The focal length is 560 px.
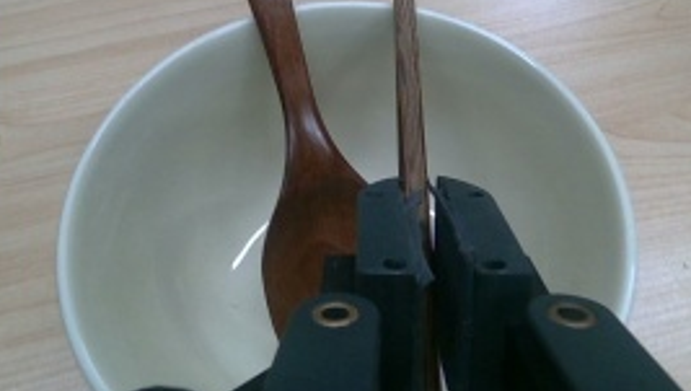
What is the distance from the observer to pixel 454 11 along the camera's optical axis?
248 millimetres

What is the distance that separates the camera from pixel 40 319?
0.588ft

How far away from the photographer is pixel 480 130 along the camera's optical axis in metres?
0.16

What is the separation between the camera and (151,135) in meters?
0.14

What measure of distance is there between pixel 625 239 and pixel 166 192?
110mm

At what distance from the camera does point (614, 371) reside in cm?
5.9

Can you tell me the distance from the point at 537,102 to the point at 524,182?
0.02 meters

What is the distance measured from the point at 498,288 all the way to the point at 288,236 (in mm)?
75

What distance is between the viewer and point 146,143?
5.48 inches

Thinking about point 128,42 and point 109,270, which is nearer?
point 109,270

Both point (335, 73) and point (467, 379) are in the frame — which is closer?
point (467, 379)

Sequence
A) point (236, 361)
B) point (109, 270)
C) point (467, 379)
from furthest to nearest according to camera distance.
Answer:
point (236, 361) → point (109, 270) → point (467, 379)

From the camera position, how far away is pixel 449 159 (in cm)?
16.9

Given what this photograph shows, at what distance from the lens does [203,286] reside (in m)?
0.16

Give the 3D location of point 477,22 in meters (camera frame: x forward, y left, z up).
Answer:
(0.244, -0.058, 0.076)

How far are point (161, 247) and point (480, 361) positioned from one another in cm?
9.5

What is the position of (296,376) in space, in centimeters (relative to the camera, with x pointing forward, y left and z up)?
(6.0, 0.5, -1.9)
